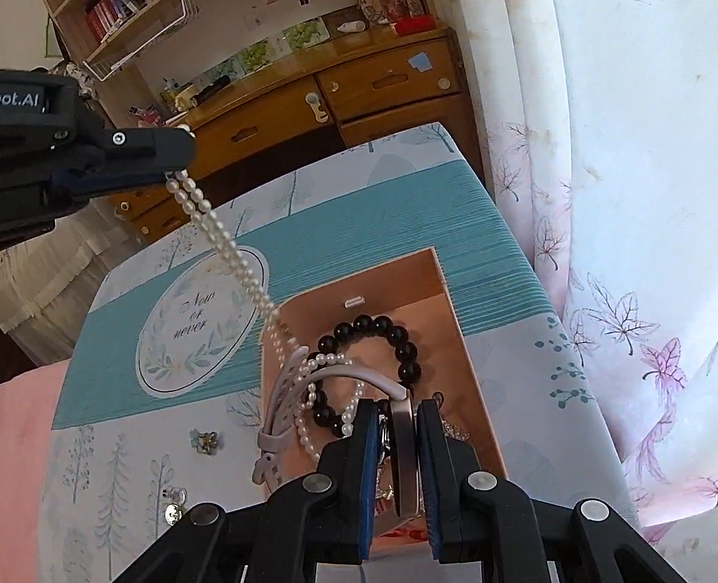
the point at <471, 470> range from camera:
76 mm
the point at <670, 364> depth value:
284 mm
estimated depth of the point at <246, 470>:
240 mm
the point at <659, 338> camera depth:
282 mm
